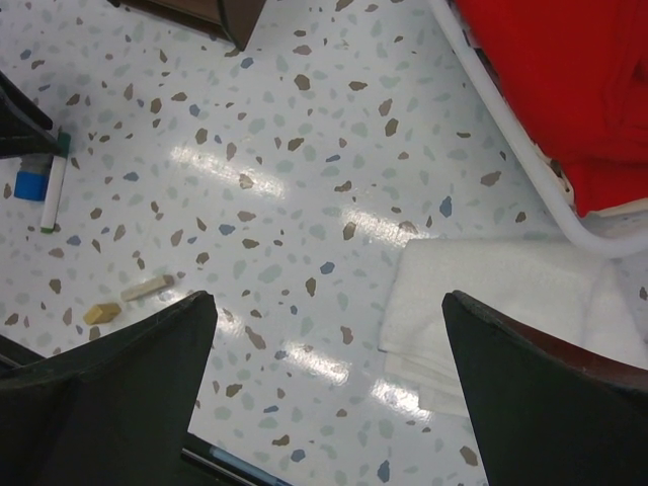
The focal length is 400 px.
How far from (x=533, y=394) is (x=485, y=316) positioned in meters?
0.031

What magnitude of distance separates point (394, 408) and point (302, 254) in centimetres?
18.4

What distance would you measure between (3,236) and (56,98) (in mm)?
181

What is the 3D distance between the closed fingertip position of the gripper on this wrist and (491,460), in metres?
0.073

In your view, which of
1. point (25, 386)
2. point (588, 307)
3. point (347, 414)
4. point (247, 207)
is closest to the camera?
point (25, 386)

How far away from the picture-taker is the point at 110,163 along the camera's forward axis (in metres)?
0.468

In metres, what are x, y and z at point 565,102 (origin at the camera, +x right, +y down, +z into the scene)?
(0.160, -0.101, 0.270)

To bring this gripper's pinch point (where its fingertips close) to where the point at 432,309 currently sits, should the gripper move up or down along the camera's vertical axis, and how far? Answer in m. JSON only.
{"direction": "down", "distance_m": 0.039}

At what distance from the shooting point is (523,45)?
28.0cm

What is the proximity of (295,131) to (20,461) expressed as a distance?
41.2 centimetres

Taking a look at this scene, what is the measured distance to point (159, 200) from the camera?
456 millimetres

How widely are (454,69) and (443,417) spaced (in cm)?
36.0

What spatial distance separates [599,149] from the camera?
27.1cm

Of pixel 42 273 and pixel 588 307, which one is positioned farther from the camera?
pixel 42 273

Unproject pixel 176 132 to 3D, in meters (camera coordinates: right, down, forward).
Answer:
(-0.180, -0.136, 0.460)

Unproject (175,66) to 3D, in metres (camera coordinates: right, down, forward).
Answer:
(-0.185, -0.216, 0.467)

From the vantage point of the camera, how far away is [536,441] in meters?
0.082

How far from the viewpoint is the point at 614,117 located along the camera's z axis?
0.264 m

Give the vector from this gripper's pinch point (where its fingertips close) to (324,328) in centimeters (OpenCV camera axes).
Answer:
(-0.6, 6.5, 26.8)

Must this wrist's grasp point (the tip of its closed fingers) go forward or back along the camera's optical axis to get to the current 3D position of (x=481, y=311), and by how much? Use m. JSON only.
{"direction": "back", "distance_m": 0.032}

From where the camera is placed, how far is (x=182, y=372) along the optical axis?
116mm

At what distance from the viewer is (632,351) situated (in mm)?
359

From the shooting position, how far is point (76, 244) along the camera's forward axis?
466 mm

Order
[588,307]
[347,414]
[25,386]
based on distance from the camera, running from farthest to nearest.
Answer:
[347,414]
[588,307]
[25,386]

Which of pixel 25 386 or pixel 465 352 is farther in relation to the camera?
pixel 465 352

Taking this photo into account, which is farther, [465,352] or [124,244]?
[124,244]

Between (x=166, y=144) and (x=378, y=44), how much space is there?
26.5cm
